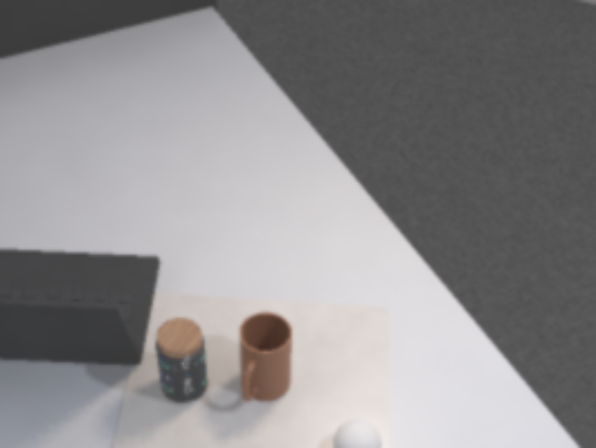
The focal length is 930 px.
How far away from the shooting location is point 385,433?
1.282 meters

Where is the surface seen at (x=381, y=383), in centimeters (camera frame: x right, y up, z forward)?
(12.2, -23.4, 134.5)

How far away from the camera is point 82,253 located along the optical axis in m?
1.506

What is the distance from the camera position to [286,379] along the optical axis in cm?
130.5

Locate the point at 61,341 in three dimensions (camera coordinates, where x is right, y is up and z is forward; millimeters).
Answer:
(-328, -163, 1282)

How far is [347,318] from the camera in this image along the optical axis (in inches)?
56.53

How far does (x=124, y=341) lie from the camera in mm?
1271

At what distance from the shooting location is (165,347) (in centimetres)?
123.2

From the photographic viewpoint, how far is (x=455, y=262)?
2.392m

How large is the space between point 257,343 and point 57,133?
0.661 m

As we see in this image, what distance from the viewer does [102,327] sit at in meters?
1.232
